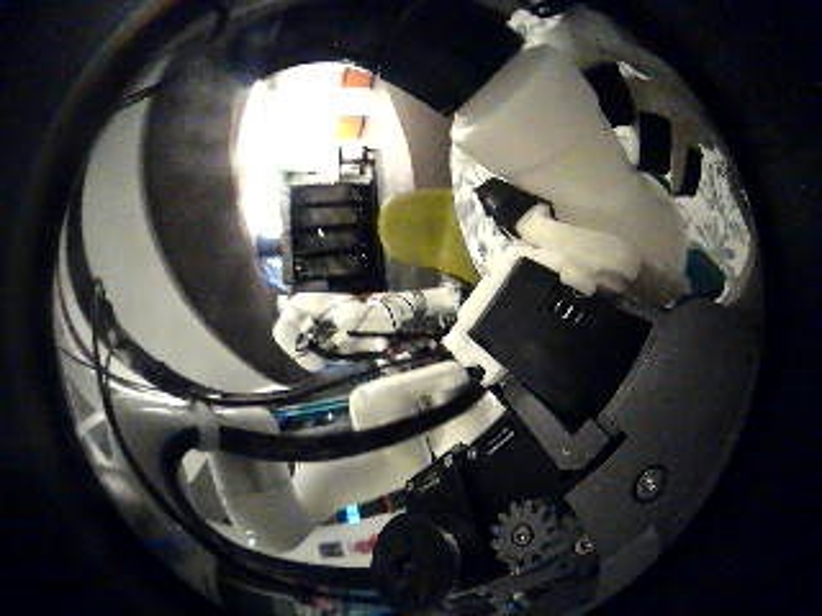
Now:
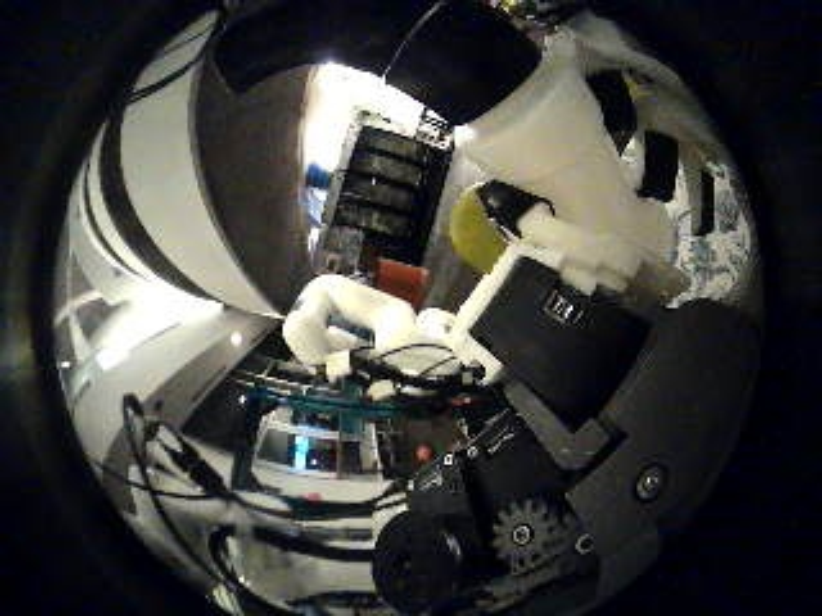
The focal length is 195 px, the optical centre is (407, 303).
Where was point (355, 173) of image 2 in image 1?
[300, 230]
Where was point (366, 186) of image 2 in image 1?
[313, 238]
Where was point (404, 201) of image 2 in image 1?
[351, 240]
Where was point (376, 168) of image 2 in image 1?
[316, 219]
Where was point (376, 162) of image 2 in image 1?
[315, 214]
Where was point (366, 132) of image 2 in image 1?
[296, 190]
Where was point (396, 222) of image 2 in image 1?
[351, 261]
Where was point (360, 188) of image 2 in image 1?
[309, 242]
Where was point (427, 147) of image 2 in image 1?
[353, 186]
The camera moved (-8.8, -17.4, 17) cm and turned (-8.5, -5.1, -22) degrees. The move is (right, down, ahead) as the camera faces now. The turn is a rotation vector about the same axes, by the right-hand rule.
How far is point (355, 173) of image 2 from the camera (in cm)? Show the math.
Same point in image 1: (300, 230)
Lens distortion: too large to triangulate
Estimated depth ≈ 299.0 cm
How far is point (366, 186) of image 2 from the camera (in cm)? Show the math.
Same point in image 1: (313, 238)
Lens distortion: too large to triangulate
Estimated depth ≈ 313.1 cm
